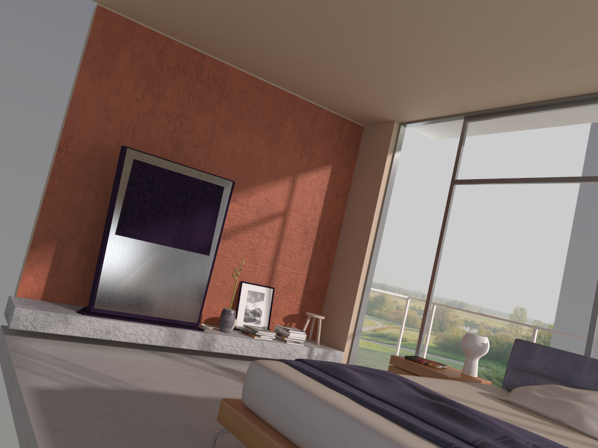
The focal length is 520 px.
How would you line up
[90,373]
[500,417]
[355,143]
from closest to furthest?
[500,417]
[90,373]
[355,143]

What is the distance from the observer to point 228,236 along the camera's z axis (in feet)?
19.3

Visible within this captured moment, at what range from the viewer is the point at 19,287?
476 cm

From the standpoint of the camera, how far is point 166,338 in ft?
16.2

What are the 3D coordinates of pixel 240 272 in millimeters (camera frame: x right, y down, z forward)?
(-679, 558, 5995)

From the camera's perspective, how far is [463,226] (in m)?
22.8

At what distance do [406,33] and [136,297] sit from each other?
3351 mm

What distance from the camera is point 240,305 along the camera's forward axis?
5.95 metres

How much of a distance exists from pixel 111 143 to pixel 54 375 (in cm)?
243

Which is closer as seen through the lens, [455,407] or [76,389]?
[455,407]

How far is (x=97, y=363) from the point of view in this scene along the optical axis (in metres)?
4.17

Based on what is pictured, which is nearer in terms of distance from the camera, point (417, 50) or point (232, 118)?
point (417, 50)

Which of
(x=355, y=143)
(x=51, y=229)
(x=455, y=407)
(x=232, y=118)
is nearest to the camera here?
(x=455, y=407)

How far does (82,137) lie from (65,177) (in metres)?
0.41

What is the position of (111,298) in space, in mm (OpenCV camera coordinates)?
(-1720, 688, 4745)

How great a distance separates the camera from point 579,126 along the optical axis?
2283 cm

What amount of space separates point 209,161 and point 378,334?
18.3 metres

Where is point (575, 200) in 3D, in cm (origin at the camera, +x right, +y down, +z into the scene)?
(1202, -103, 2250)

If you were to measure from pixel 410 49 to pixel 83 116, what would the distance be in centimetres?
311

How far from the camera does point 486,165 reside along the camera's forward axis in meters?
23.0

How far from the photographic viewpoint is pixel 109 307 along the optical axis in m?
4.74

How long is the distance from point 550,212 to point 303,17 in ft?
69.7

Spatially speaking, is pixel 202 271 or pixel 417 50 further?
pixel 202 271
